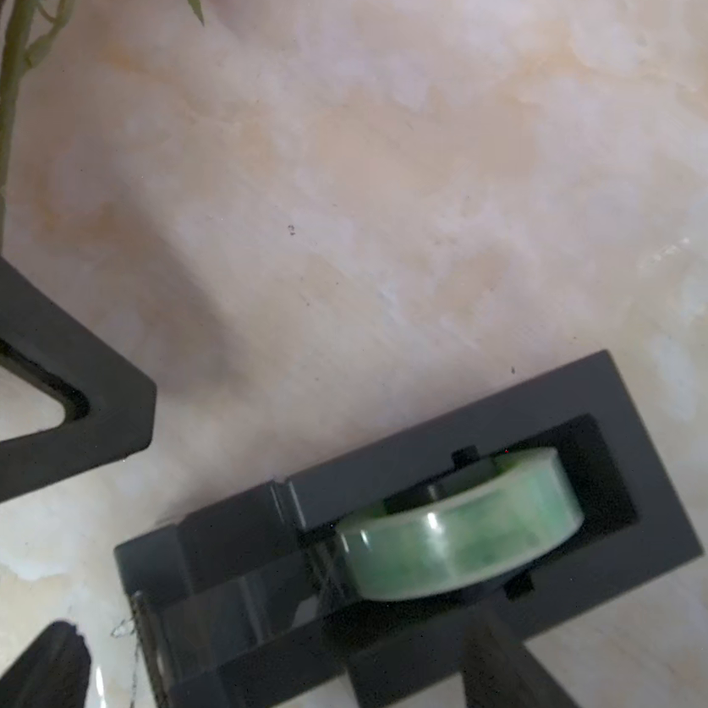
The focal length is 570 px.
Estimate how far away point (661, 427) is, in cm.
18.2
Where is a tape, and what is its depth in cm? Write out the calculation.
Pixel: (458, 524)
Edge pixels: (349, 575), (570, 486)
Apparent span = sqrt((570 - 349)^2 + (575 - 486)^2) = 238 px
Actual span: about 4.6 cm
Distance from the camera = focal length * actual span / apparent span = 570 * 4.6 / 238 = 11.0 cm
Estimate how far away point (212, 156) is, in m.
0.194
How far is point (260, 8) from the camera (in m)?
0.210
